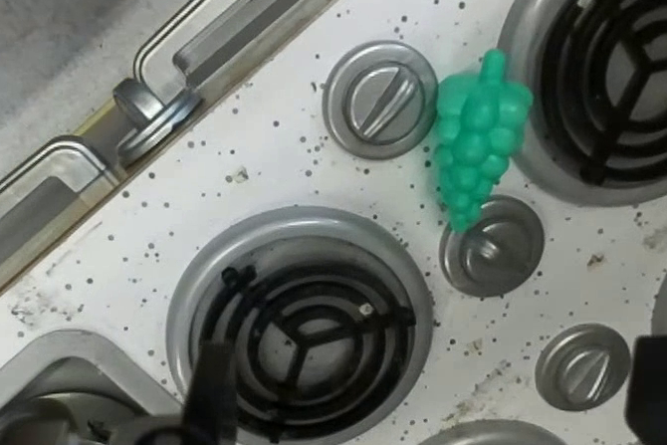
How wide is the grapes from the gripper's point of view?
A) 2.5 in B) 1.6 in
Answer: B) 1.6 in
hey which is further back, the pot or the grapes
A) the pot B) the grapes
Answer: A) the pot
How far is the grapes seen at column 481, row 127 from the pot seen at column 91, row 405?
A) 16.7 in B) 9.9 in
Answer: B) 9.9 in
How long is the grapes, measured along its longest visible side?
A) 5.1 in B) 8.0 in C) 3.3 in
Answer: C) 3.3 in
